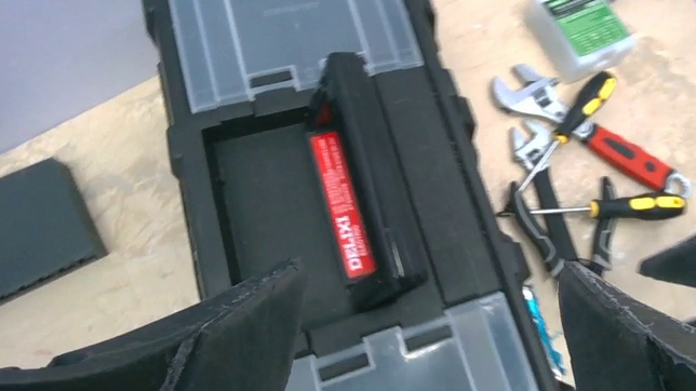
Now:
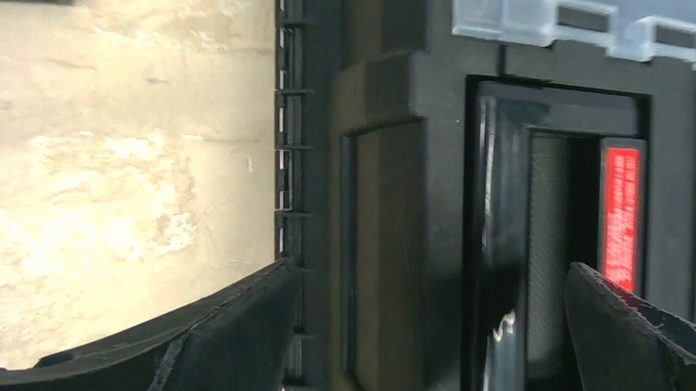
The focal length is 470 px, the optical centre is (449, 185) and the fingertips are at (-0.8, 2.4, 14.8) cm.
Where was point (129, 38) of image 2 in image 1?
[143, 257]
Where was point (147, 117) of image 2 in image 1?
[168, 299]
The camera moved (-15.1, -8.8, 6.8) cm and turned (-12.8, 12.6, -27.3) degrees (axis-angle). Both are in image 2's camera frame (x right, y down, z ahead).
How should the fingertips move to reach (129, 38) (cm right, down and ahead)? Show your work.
In image 1: (143, 257)
Lens distortion: small
Without the rotation = (143, 257) rotated by (12.8, -12.6, 27.3) degrees = (-13, -52)
Disparity in x = -13 - 129 = -142 px
Pixels from centre = -13 - 449 = -462 px
Depth = (focal length * move right - pixels from centre * move ahead) / disparity = (470 * (-15.1) - (-462) * 6.8) / (-142) = (-7097 - (-3141.6)) / (-142) = -3955.4 / (-142) = 27.9 cm
Right of the camera = (x - centre x) * depth / focal length = (129 - 449) * 27.9 / 470 = -19.0 cm
Down from the camera = (y - centre y) * depth / focal length = (38 - 185) * 27.9 / 470 = -8.7 cm
Offset = (right, down, depth) - fingertips = (-19.0, -8.7, 27.9) - (-0.8, 2.4, 14.8) = (-18.2, -11.1, 13.1) cm
If I closed now, would that point be between the fingertips? no
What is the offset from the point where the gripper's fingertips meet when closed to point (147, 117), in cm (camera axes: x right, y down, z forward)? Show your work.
In image 1: (168, 299)
Lens distortion: small
Without the rotation = (168, 299) rotated by (12.8, -12.6, 27.3) degrees = (5, 12)
Disparity in x = 5 - 147 = -142 px
Pixels from centre = 5 - 449 = -444 px
Depth = (focal length * move right - pixels from centre * move ahead) / disparity = (470 * (-15.1) - (-444) * 6.8) / (-142) = (-7097 - (-3019.2)) / (-142) = -4077.8 / (-142) = 28.7 cm
Right of the camera = (x - centre x) * depth / focal length = (147 - 449) * 28.7 / 470 = -18.4 cm
Down from the camera = (y - centre y) * depth / focal length = (117 - 185) * 28.7 / 470 = -4.2 cm
Offset = (right, down, depth) - fingertips = (-18.4, -4.2, 28.7) - (-0.8, 2.4, 14.8) = (-17.6, -6.6, 13.9) cm
If I closed now, would that point be between the fingertips? no
